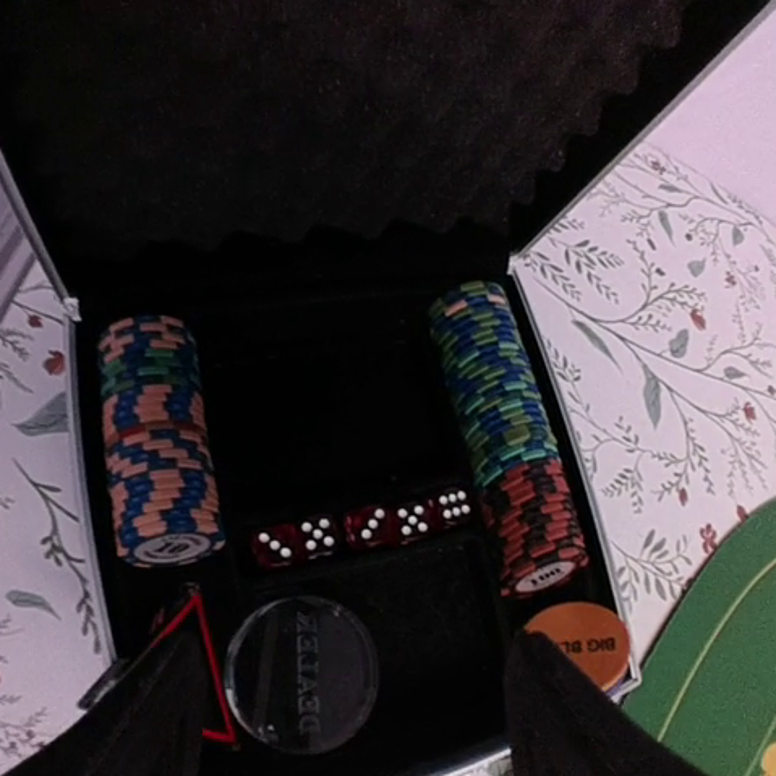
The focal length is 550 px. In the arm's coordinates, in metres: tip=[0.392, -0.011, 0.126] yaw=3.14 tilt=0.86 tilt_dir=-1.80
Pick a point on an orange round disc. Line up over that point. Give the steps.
Orange round disc: at (590, 632)
Where the gripper would land: (287, 630)
Error right in the picture ~ 0.121 m
Error up in the picture ~ -0.008 m
Picture right, in the arm's axes = (cos(yaw), sin(yaw)) = (cos(3.14), sin(3.14)) = (-1.000, 0.002)
Picture up, in the arm's axes = (-sin(yaw), cos(yaw)) = (-0.002, -1.000)
Move = error right * picture right + error up * picture up = 0.121 * (-1.000, 0.002) + (-0.008) * (-0.002, -1.000) = (-0.121, 0.008) m
Goal = tip + move = (0.392, -0.011) + (-0.121, 0.008) = (0.271, -0.003) m
Distance to move = sqrt((-0.121)**2 + 0.008**2) = 0.121 m
Lined up already (within 0.02 m)? 0.121 >= 0.02, so no
